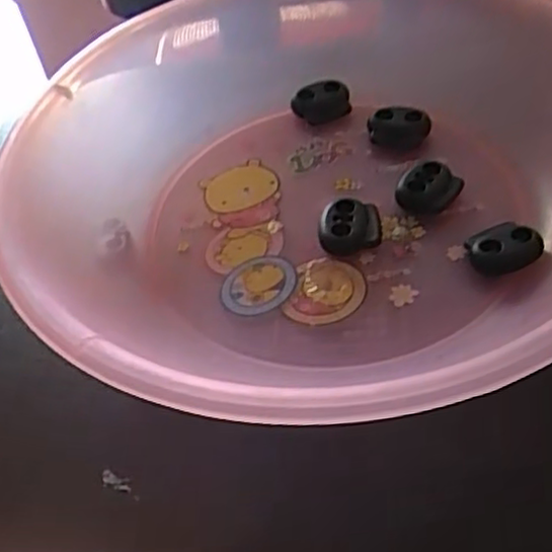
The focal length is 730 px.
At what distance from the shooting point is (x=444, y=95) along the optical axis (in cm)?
26.6

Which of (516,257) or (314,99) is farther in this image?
(314,99)

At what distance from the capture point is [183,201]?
0.837ft

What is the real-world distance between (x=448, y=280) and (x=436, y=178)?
0.123 feet

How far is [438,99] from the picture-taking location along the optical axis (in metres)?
0.266

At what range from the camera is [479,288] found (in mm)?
211

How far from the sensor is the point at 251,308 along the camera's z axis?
21.8cm

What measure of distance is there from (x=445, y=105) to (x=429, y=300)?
0.088 m

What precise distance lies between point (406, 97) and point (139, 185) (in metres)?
0.101

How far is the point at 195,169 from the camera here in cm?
26.5

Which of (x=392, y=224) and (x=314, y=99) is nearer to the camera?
(x=392, y=224)

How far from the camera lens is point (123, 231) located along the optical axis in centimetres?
24.6

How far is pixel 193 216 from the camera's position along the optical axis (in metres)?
0.249

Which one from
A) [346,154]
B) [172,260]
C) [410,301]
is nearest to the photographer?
[410,301]

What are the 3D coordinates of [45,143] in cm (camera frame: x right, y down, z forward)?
(-7.2, -4.1, 23.6)

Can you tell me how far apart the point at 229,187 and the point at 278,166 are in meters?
0.020

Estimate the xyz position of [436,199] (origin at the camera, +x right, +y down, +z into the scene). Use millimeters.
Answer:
(51, -24, 233)

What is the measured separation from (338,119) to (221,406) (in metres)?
0.149

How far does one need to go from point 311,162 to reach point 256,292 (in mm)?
61

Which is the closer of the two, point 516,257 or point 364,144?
point 516,257

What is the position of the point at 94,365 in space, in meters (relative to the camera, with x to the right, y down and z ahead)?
(-0.041, 0.020, 0.167)

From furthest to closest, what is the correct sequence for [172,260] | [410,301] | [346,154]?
[346,154]
[172,260]
[410,301]

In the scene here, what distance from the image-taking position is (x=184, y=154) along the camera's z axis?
27.1 cm
